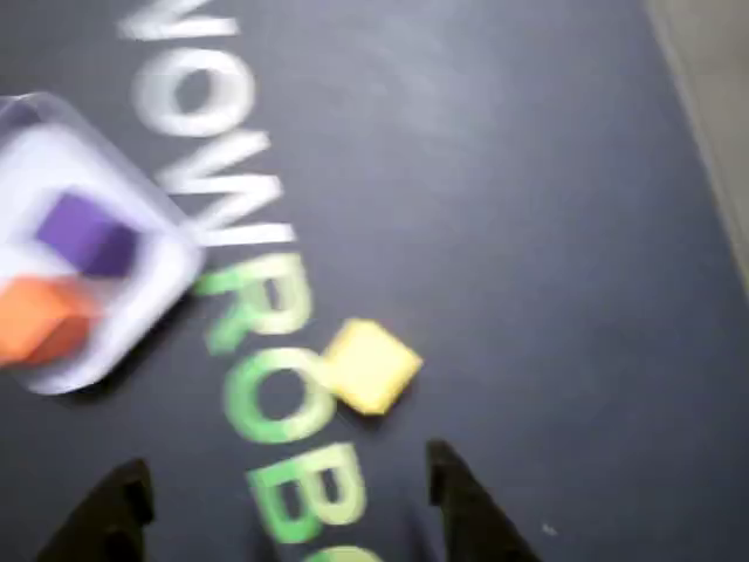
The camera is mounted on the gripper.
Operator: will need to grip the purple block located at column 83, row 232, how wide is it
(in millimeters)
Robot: 25 millimeters.
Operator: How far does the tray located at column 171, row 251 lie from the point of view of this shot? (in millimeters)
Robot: 180 millimeters.
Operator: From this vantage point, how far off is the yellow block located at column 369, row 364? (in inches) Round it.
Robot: 6 inches.
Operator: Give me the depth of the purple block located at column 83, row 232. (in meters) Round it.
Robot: 0.16 meters.
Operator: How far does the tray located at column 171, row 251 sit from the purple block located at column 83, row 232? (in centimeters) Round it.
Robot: 3 centimeters.
